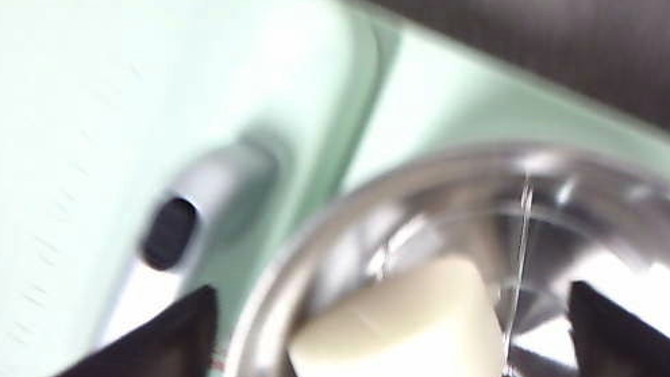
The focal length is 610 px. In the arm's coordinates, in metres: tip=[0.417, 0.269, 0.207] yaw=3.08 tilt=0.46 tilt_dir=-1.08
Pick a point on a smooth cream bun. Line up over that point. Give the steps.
Smooth cream bun: at (403, 369)
Going straight down, the gripper lands at: (441, 263)
Error right in the image ~ -0.006 m
Error up in the image ~ -0.025 m
Image right, in the arm's axes = (cos(yaw), sin(yaw)) = (cos(3.08), sin(3.08)) = (-0.998, 0.062)
Image up, in the arm's axes = (-sin(yaw), cos(yaw)) = (-0.062, -0.998)
Move = error right * image right + error up * image up = -0.006 * (-0.998, 0.062) + (-0.025) * (-0.062, -0.998) = (0.008, 0.025) m
New position = tip + move = (0.417, 0.269) + (0.008, 0.025) = (0.425, 0.294) m
Distance to move = sqrt(0.008**2 + 0.025**2) = 0.026 m
Lined up before moving (within 0.02 m)? 0.026 >= 0.02, so no
